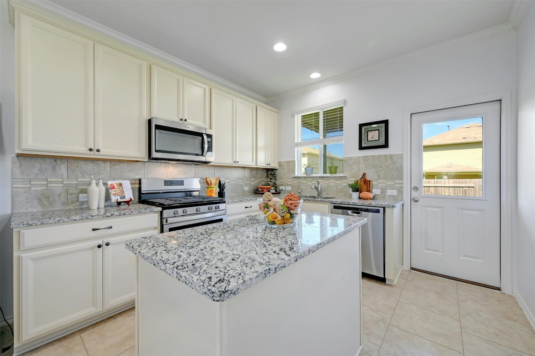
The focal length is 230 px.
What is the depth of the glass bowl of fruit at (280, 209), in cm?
123.3
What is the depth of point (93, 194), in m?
2.066
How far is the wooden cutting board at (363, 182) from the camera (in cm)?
314.3
